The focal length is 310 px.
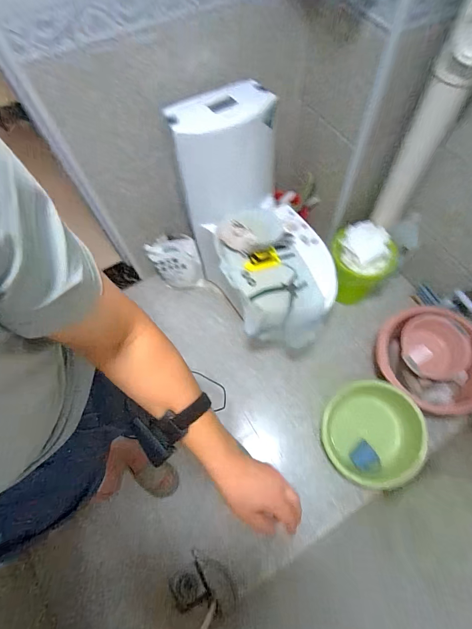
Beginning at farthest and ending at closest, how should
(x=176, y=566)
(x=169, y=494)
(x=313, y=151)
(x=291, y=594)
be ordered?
(x=313, y=151) > (x=169, y=494) > (x=176, y=566) > (x=291, y=594)

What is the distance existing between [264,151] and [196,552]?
1364 millimetres

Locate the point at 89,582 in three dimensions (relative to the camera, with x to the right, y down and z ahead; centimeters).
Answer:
(-45.7, 85.2, 94.2)

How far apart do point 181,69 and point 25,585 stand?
153.0 cm

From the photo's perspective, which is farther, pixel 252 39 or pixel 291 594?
pixel 252 39

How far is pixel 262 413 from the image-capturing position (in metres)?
1.195

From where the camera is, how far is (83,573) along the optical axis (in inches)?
37.42

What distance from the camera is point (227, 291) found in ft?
4.674

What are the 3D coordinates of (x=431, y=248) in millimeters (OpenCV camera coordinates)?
(803, -260, 1219)

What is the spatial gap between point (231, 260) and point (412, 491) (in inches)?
39.44

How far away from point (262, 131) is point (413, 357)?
98.2 cm

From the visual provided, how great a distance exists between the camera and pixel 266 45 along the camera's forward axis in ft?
3.762

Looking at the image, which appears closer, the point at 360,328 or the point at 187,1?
the point at 187,1

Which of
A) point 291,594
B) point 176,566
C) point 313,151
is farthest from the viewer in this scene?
point 313,151

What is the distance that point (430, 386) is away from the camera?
1090 millimetres

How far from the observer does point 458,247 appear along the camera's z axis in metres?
1.144

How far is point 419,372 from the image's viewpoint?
113.0cm

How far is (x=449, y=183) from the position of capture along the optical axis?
3.566 feet

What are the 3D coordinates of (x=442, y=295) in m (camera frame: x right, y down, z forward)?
(0.856, -0.071, 1.215)

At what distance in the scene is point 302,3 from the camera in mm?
1059

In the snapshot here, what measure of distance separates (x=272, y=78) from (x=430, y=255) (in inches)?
35.53

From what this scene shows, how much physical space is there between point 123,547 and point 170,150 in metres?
1.362
